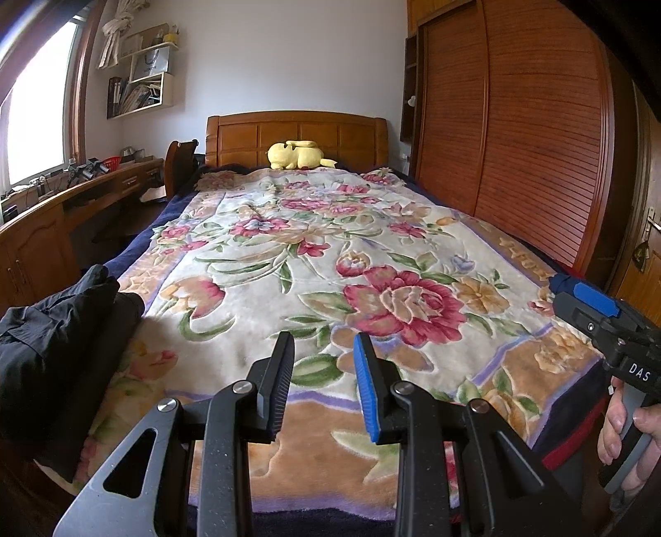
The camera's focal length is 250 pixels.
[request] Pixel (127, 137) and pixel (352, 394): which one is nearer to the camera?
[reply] pixel (352, 394)
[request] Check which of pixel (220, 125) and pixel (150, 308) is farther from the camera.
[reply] pixel (220, 125)
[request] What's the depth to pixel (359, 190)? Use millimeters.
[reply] around 1291 millimeters
